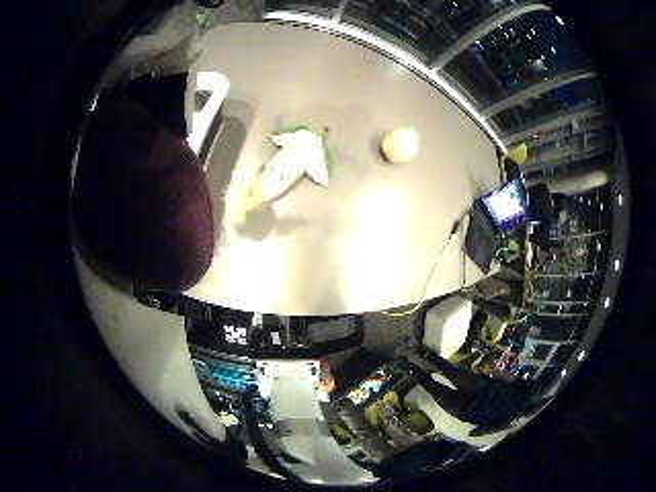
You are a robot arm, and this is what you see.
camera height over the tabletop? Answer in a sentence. It's 33.2 centimetres up.
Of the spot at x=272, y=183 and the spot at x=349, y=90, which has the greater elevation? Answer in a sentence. The spot at x=272, y=183 is higher.
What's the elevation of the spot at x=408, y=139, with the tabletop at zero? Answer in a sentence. Its height is 8.1 centimetres.
